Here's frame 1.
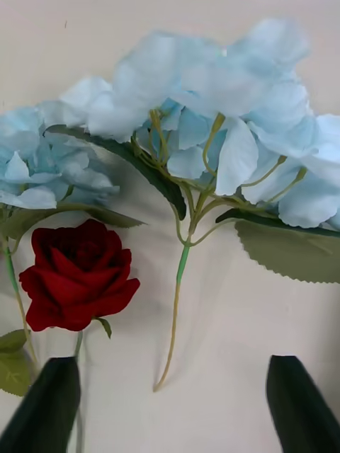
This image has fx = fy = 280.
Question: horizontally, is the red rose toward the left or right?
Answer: left

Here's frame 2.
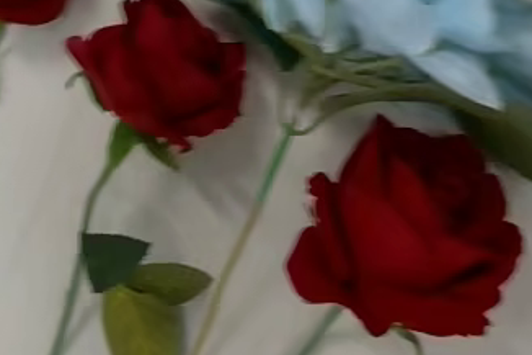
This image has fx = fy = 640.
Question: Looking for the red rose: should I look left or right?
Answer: right

